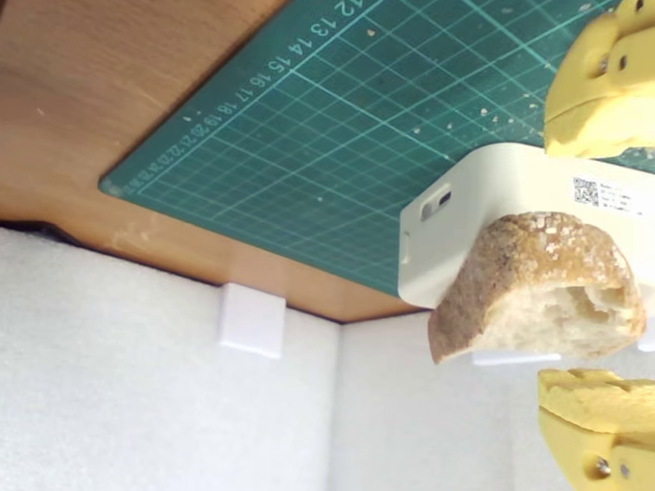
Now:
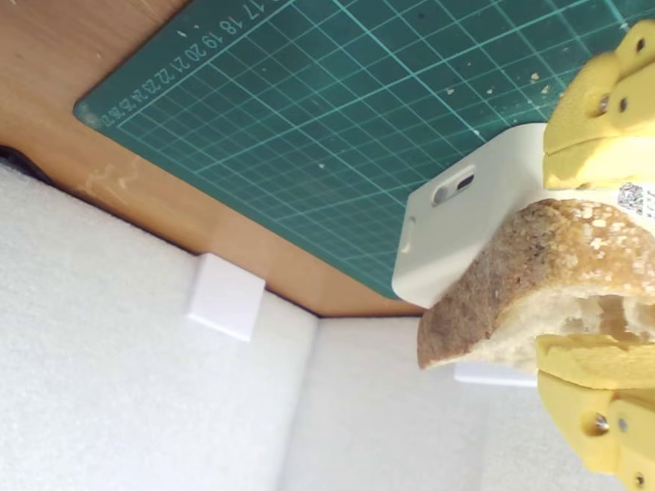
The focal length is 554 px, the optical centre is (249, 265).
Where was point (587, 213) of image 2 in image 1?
[540, 223]
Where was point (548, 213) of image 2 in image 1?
[509, 228]
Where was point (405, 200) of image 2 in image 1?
[398, 216]
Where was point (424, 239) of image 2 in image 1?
[419, 250]
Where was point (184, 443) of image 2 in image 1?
[236, 460]
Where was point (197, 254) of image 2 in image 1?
[219, 285]
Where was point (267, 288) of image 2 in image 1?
[288, 305]
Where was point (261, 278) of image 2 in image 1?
[281, 297]
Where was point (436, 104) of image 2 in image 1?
[407, 140]
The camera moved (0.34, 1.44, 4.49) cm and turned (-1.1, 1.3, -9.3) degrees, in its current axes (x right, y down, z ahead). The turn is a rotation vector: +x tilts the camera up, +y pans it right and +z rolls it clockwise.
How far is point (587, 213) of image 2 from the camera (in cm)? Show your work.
Match in image 1: (540, 223)
Lens distortion: small
Without the rotation = (540, 223) rotated by (1.1, -1.3, 9.3) degrees = (528, 259)
Parallax in x = 528 - 587 = -59 px
Pixels from centre = 528 - 249 = 279 px
Depth = (focal length * move right - pixels from centre * move ahead) / parallax = (554 * 0.34 - 279 * 4.49) / (-59) = (188.36 - 1252.71) / (-59) = -1064.35 / (-59) = 18.0 cm
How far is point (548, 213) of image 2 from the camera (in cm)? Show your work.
Match in image 1: (509, 228)
Lens distortion: small
Without the rotation = (509, 228) rotated by (1.1, -1.3, 9.3) degrees = (497, 259)
Parallax in x = 497 - 548 = -51 px
Pixels from centre = 497 - 249 = 248 px
Depth = (focal length * move right - pixels from centre * move ahead) / parallax = (554 * 0.34 - 248 * 4.49) / (-51) = (188.36 - 1113.52) / (-51) = -925.16 / (-51) = 18.1 cm
